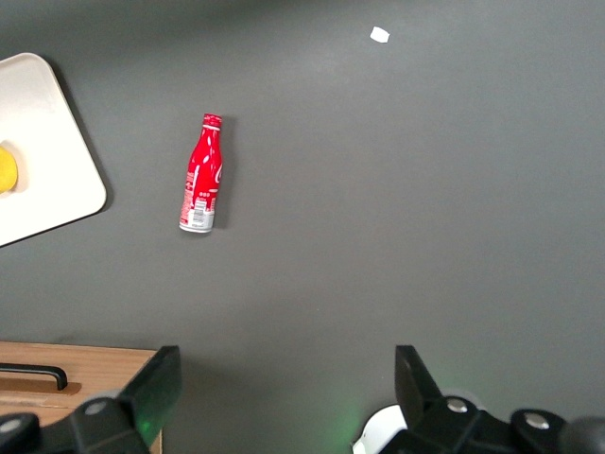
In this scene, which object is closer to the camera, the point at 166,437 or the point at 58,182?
the point at 58,182

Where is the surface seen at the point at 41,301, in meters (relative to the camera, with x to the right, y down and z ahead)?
(-0.473, 0.131, 0.642)

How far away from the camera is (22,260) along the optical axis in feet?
2.068

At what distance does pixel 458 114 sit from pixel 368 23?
21.0 cm

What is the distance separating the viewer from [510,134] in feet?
2.000

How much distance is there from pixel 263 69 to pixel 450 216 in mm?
400

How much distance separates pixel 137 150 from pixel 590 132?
0.764m

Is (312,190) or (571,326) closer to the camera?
(312,190)

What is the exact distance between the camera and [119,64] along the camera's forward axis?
1.921 feet

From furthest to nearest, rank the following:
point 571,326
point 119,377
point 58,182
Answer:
point 571,326 → point 58,182 → point 119,377

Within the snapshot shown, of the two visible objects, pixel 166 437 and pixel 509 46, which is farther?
pixel 166 437

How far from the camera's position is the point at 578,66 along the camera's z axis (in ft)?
1.945

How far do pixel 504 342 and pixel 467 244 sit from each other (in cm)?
20.2

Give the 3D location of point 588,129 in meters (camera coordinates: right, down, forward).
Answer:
(0.476, -0.166, 0.609)

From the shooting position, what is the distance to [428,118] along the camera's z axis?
60.4 cm

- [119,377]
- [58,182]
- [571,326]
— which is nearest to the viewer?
[119,377]

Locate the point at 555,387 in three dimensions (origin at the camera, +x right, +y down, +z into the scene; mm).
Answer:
(470, 302, 681)

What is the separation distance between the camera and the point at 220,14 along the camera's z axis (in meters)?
0.575

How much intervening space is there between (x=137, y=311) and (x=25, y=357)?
18.6 centimetres

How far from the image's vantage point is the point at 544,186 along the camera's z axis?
62.3cm

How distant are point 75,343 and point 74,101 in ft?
1.393

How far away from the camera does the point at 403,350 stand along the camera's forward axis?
0.133 metres

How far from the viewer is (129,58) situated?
584 mm
